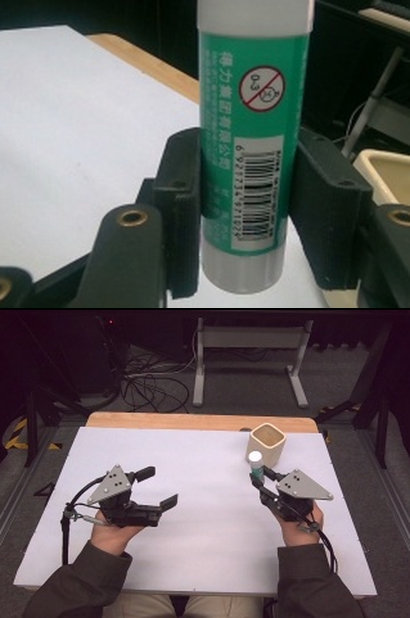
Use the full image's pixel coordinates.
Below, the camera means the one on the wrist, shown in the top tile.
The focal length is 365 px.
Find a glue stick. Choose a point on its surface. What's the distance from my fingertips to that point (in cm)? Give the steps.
Where the fingertips would meet: at (234, 156), depth: about 11.2 cm
Glue stick: at (255, 127), depth: about 8.1 cm
Forward = object depth - fingertip depth = 8.1 - 11.2 = -3.1 cm
Right of the fingertips: about 0.2 cm
Down from the fingertips: about -0.8 cm
Total distance = sqrt(forward^2 + right^2 + down^2) = sqrt((-3.1)^2 + 0.2^2 + (-0.8)^2) = 3.2 cm
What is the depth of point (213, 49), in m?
0.076
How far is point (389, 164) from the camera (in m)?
0.272
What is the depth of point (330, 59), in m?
1.709
